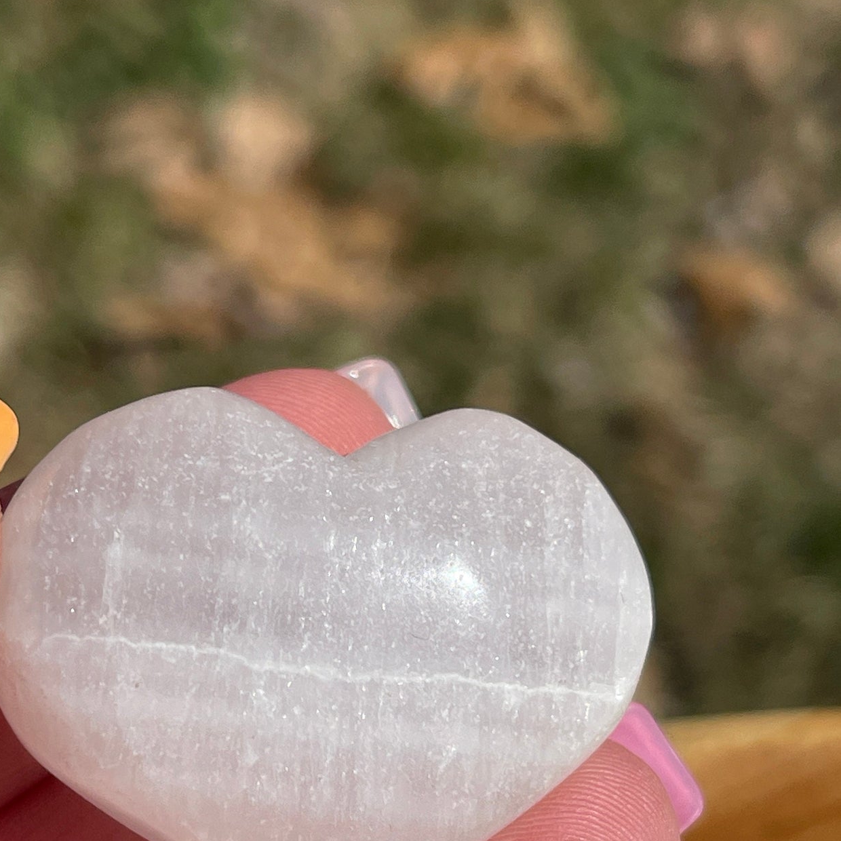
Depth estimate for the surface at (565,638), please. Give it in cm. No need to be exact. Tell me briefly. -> The surface at (565,638) sits about 14 cm away.
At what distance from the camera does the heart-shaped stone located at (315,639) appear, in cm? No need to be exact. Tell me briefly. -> 14 cm.
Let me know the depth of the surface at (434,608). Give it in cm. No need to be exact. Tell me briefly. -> It's roughly 14 cm from the lens.
